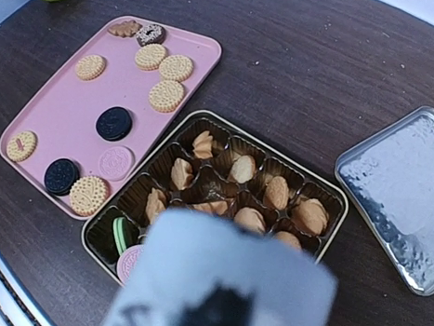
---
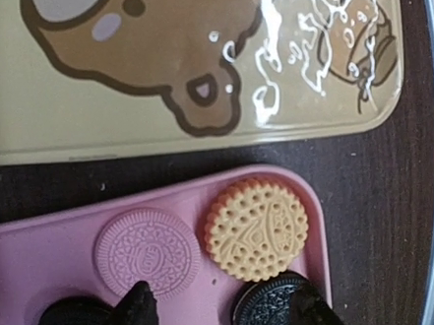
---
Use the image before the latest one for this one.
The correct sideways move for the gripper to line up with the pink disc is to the left.
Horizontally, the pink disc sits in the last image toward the left.
